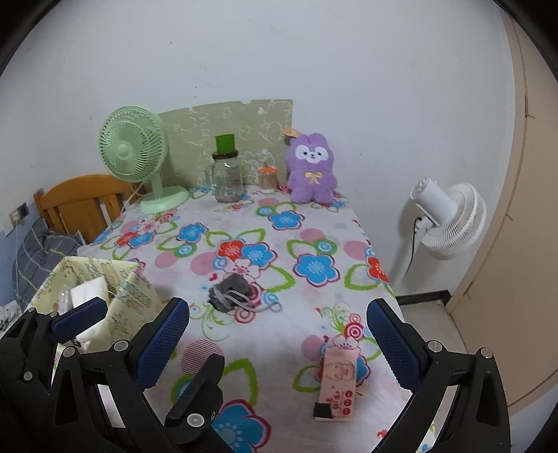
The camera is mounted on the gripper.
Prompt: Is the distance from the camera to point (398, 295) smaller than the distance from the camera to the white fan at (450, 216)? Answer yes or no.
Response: no

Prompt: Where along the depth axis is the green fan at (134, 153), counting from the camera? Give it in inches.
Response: Estimated at 16.3in.

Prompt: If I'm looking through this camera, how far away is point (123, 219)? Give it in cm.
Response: The camera is 53.6cm from point (123, 219).

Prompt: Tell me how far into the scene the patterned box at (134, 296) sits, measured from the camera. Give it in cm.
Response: Approximately 21.0cm.

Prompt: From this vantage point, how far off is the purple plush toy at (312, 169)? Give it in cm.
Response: Approximately 54.3cm.

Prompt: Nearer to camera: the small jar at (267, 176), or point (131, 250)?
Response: Closer: point (131, 250)

